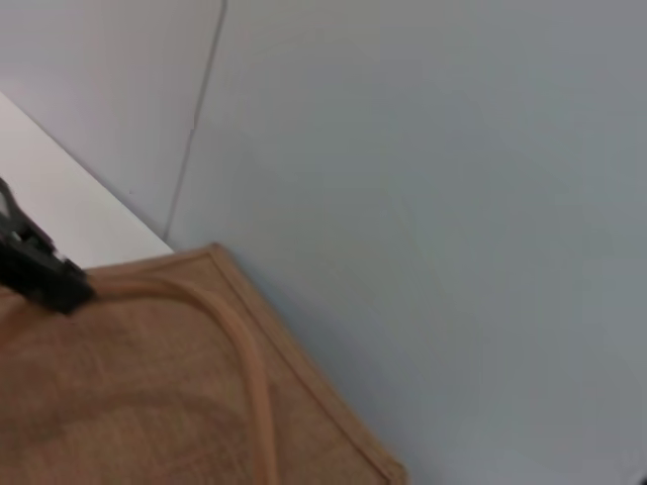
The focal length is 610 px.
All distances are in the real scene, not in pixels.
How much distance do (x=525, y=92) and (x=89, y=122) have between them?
458mm

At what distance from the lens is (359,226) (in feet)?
1.363

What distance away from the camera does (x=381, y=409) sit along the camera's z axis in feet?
1.409

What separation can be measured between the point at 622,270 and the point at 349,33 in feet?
0.711

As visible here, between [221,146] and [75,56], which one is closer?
[221,146]

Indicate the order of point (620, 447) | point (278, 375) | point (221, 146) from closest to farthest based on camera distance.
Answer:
point (620, 447) → point (278, 375) → point (221, 146)

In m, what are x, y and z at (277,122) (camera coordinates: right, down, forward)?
(-0.038, -0.088, 0.450)

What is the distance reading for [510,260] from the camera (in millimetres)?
346

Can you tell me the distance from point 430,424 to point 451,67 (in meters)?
0.226

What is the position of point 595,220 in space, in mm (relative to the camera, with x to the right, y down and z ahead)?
(135, -11, 312)

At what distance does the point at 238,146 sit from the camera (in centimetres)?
48.4

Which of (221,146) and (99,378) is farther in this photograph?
(221,146)

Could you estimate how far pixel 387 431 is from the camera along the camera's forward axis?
16.87 inches

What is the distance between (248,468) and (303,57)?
10.53 inches

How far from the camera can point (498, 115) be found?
1.104 feet

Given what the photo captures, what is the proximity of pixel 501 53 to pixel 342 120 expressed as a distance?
0.117m

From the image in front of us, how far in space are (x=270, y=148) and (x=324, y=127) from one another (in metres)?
0.056

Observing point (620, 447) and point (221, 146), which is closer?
point (620, 447)

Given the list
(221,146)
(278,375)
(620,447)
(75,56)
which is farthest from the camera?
(75,56)

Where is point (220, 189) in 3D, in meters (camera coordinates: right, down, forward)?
(-0.090, -0.044, 0.508)

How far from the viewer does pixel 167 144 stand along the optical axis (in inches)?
21.47

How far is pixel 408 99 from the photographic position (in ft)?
1.222

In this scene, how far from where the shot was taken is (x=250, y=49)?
456 millimetres
